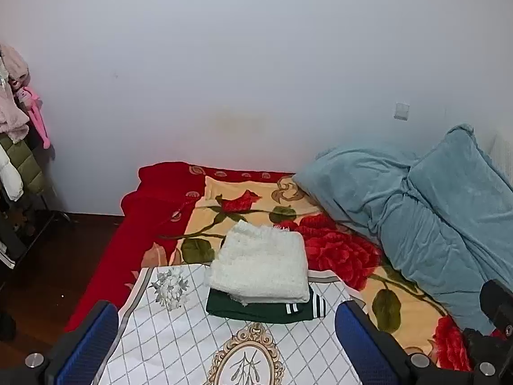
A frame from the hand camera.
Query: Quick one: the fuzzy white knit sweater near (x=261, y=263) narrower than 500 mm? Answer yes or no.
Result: yes
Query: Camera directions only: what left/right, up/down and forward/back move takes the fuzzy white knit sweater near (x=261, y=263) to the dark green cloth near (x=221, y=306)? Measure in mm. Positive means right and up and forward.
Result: -124, -118, -61
